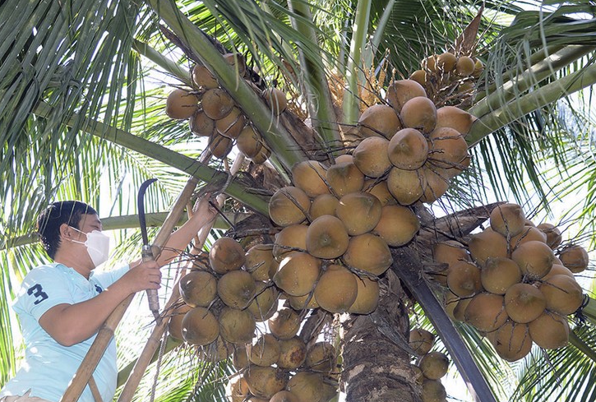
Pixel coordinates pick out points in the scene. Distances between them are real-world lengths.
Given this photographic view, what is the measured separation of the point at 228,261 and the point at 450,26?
227 centimetres

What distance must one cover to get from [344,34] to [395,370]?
125 centimetres

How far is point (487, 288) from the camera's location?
87.6 inches

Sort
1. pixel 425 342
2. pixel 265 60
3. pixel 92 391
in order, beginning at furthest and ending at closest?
pixel 265 60, pixel 425 342, pixel 92 391

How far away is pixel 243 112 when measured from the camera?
2418 millimetres

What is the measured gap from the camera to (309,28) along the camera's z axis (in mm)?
2771

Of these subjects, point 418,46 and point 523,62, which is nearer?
point 523,62

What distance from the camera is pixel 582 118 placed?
7.17 ft

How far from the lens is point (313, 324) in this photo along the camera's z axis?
259 centimetres

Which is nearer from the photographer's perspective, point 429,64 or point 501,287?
point 501,287

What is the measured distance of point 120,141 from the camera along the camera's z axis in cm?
241

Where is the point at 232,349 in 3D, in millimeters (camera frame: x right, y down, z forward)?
(-208, 470, 2412)

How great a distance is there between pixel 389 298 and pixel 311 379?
14.4 inches

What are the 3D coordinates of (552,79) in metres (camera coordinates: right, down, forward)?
(1.13, -0.54, 3.39)

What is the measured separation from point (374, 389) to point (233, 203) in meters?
0.96

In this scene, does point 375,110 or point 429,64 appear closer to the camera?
point 375,110

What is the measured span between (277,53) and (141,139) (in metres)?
0.62

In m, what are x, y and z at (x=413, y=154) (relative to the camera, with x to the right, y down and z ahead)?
(0.30, -0.12, 1.99)

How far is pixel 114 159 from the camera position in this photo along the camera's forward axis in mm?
4128

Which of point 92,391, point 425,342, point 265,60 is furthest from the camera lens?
point 265,60

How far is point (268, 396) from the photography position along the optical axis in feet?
8.18

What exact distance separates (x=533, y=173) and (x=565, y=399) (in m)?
1.03

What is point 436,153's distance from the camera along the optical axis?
2097 mm
